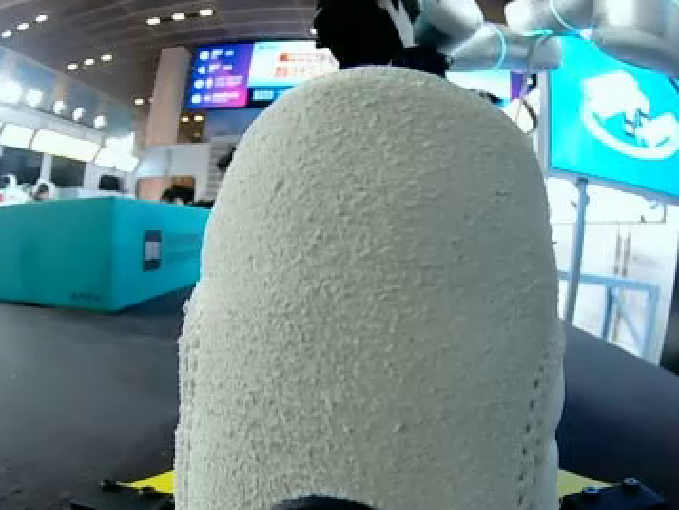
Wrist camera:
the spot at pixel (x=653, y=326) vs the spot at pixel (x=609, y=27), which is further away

The spot at pixel (x=653, y=326)

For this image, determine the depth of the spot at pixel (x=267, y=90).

23 feet

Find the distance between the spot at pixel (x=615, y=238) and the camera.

10 feet

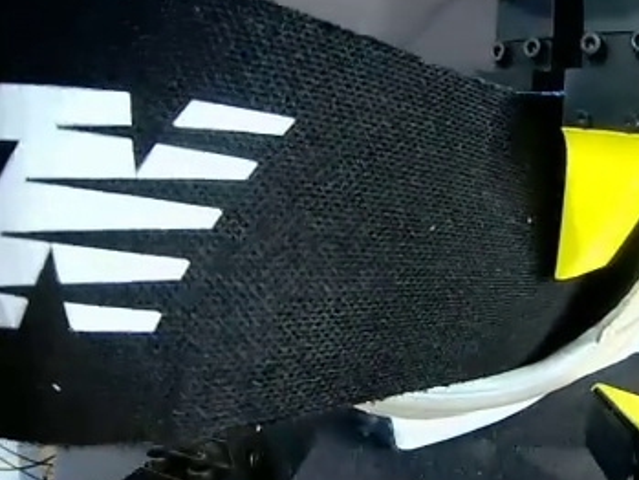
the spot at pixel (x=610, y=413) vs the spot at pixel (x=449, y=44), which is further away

The spot at pixel (x=449, y=44)

